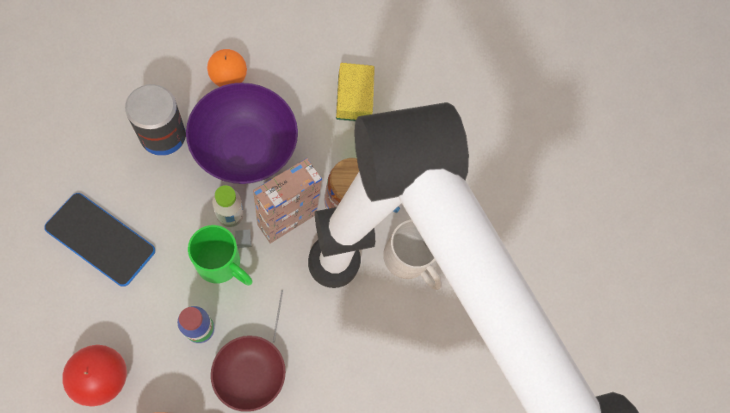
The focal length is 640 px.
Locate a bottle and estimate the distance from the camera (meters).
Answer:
[195, 324], 0.863 meters

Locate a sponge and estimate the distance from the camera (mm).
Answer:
[355,91], 1084 mm

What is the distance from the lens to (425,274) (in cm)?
101.4

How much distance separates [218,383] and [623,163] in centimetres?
78.4

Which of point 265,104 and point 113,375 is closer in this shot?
point 113,375

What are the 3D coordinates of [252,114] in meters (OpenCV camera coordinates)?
(-0.188, -0.154, 1.076)

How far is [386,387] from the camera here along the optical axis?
3.199 feet

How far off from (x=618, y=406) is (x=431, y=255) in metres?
0.576

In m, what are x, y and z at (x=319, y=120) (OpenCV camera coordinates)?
(-0.078, -0.147, 1.101)

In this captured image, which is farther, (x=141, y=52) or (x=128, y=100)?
(x=141, y=52)

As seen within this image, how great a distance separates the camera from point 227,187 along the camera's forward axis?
0.944 meters

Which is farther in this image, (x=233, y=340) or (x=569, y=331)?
(x=569, y=331)

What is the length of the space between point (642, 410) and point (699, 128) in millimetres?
532

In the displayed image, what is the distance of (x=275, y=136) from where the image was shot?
1.069 metres

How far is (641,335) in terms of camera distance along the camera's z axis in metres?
1.050

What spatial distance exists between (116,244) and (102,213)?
5.6 centimetres

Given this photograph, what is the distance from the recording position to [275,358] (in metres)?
0.953

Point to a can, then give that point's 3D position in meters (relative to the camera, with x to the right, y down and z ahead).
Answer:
(156, 119), at (-0.309, -0.129, 0.948)

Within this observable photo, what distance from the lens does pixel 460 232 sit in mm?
440

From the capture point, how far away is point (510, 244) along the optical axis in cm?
107.2
